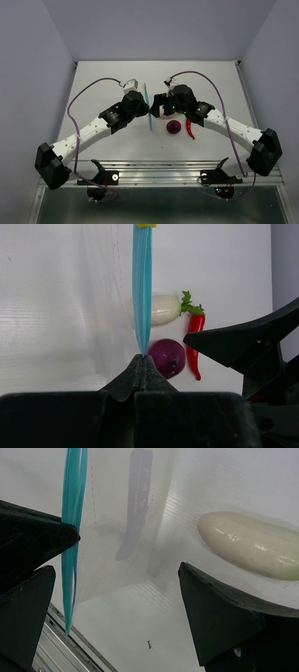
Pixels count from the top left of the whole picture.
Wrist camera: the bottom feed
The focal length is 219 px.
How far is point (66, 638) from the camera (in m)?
0.386
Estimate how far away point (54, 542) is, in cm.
14.2
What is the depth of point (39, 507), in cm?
43.8
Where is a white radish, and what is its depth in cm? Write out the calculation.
Position in the image: (249, 545)
Edges: (244, 568), (255, 519)
Size in the image = sqrt((255 - 244)**2 + (568 - 519)**2) = 50 px
Physical size ~ 5.7 cm
Depth = focal length * physical size / size in the image = 219 * 5.7 / 50 = 25.0 cm
